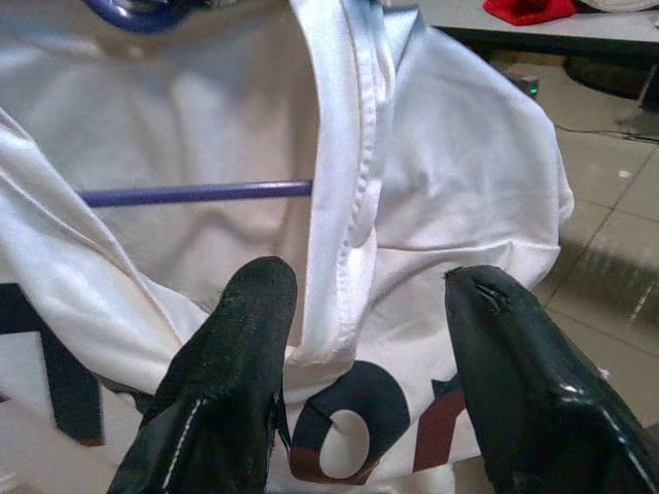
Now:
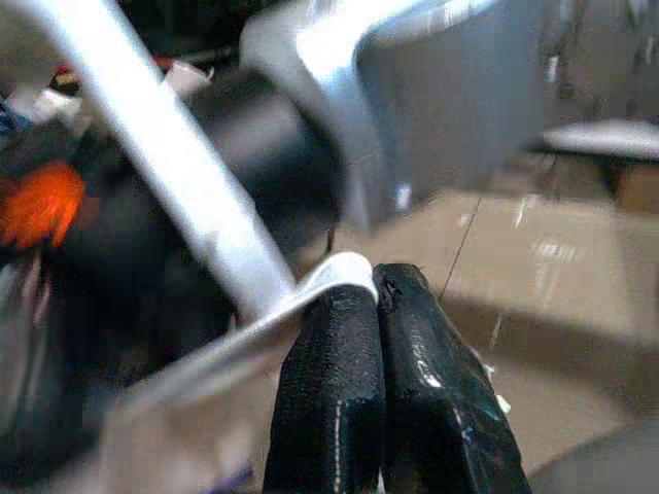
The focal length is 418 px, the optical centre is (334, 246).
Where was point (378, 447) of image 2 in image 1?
on the gripper
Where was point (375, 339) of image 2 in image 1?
on the gripper
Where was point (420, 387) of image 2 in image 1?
on the gripper
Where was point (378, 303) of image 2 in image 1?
on the gripper
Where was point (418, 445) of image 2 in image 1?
on the gripper
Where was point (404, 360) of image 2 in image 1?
on the gripper
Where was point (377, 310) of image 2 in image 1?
on the gripper
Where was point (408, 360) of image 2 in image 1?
on the gripper
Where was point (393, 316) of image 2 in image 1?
on the gripper
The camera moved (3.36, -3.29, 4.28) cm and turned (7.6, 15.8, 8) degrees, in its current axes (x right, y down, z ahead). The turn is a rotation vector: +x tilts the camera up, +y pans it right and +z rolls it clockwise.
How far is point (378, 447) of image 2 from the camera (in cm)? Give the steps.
In image 1: it moves with the camera, so can't triangulate
Depth ≈ 6.0 cm
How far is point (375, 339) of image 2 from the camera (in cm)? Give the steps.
In image 1: it moves with the camera, so can't triangulate
Depth ≈ 6.8 cm
